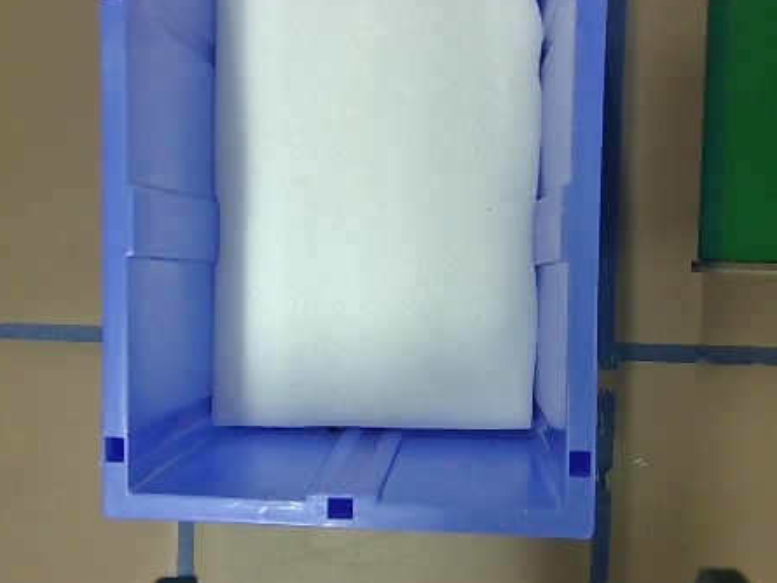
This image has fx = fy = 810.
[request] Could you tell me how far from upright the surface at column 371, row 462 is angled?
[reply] 2°
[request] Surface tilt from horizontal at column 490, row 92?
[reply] 0°
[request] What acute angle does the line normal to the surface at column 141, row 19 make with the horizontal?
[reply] 2°
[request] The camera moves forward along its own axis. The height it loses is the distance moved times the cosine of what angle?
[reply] 6°
